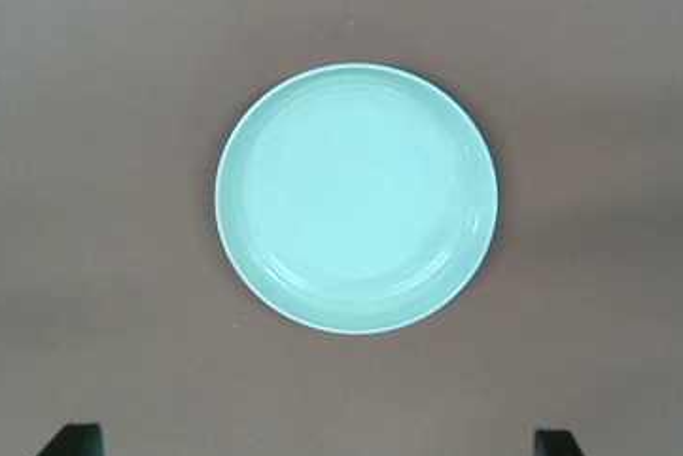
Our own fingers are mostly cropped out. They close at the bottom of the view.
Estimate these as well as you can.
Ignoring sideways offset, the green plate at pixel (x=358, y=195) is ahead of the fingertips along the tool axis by 37.3 centimetres.
